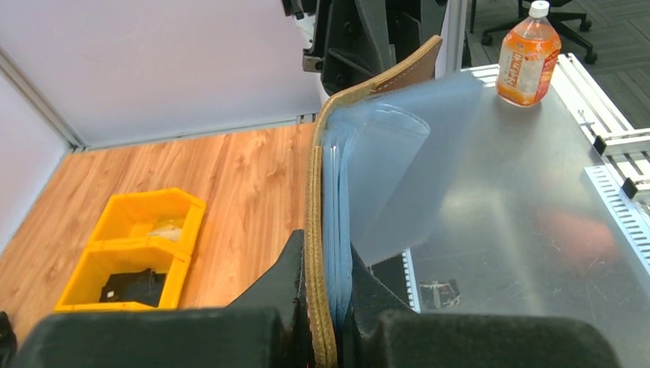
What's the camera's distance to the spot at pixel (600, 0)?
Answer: 2.612 metres
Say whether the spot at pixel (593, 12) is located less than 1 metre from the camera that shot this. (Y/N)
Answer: N
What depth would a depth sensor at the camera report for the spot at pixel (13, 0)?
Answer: 0.800 metres
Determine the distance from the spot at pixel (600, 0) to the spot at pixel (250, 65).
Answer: 2.851 metres
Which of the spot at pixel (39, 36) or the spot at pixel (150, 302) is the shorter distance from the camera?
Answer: the spot at pixel (150, 302)
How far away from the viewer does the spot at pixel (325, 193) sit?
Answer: 0.102 metres
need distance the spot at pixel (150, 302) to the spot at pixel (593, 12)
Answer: 3.111 metres
